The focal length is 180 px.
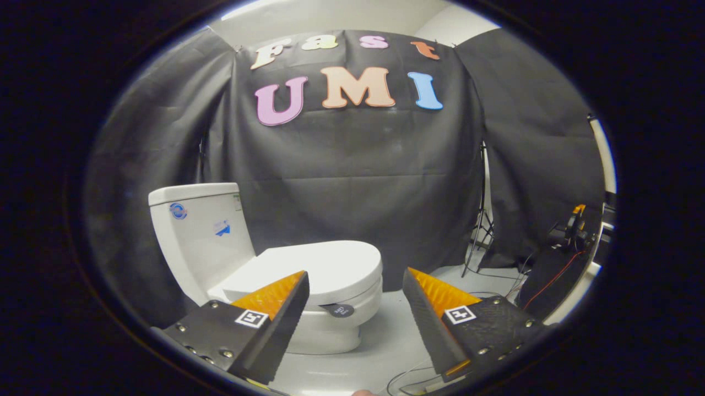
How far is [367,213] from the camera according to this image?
836 mm

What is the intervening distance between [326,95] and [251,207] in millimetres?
764

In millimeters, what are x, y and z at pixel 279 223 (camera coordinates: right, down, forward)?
(-386, 103, 843)

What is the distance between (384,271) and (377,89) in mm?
1096

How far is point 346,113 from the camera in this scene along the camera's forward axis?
0.774 meters

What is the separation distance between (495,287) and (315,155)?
1.305 m

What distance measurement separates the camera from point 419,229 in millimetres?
857

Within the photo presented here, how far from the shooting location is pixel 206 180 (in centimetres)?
65.6

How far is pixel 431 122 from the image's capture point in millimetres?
775

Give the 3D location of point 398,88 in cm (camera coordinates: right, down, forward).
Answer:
(22.0, -70.9, 74.8)

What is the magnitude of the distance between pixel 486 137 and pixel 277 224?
1.285 m

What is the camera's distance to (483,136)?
0.789m

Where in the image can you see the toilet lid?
(324, 264)

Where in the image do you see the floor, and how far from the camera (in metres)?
(397, 335), 0.569 metres

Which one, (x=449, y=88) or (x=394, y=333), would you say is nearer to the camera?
(x=394, y=333)

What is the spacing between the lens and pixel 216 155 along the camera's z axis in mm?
683

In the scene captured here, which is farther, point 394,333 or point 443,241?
point 443,241

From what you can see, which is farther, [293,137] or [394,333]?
[293,137]

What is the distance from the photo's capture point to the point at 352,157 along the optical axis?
0.809 metres
